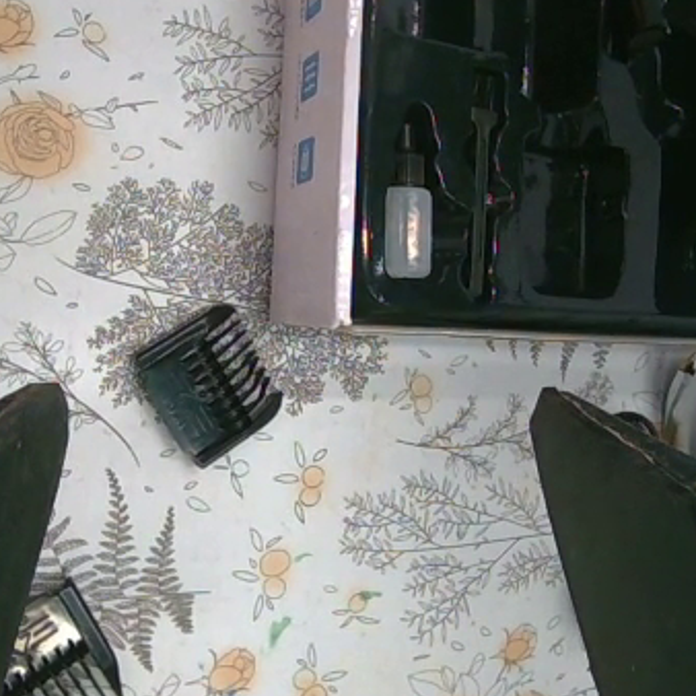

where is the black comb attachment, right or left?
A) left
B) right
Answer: A
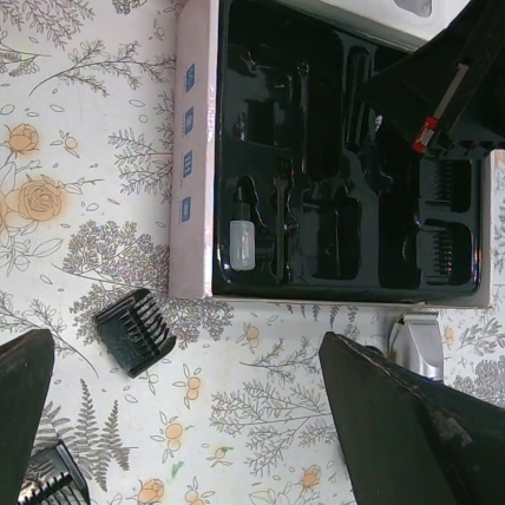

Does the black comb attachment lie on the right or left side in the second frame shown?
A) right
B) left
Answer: B
